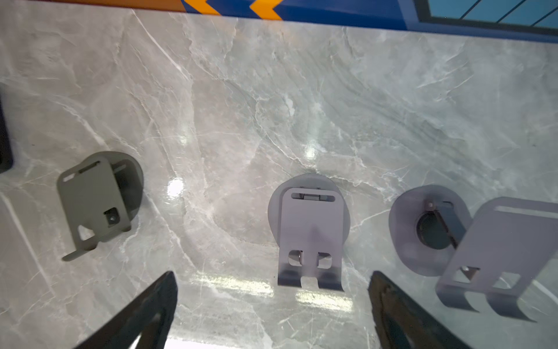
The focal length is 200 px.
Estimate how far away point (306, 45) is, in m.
0.23
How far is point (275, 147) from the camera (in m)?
0.22
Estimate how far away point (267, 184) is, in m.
0.22
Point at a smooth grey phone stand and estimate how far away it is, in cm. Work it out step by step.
Position in the image: (101, 185)
Endpoints: (98, 152), (104, 241)
Apparent span = √((104 - 98)² + (241 - 152)²) = 89 px
Actual span ≈ 8.6 cm
Distance from the camera = focal length · actual span / apparent span = 200 · 8.6 / 89 = 19.3 cm
